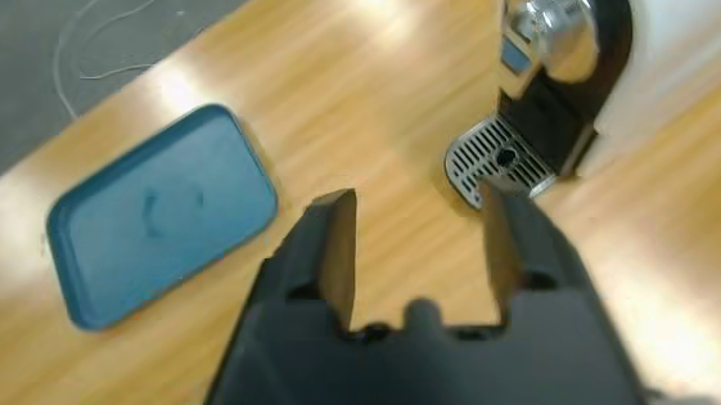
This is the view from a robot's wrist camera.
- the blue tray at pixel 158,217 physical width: 0.24 metres
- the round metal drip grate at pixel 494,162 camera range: 0.34 metres
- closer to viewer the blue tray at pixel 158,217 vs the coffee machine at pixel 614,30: the coffee machine
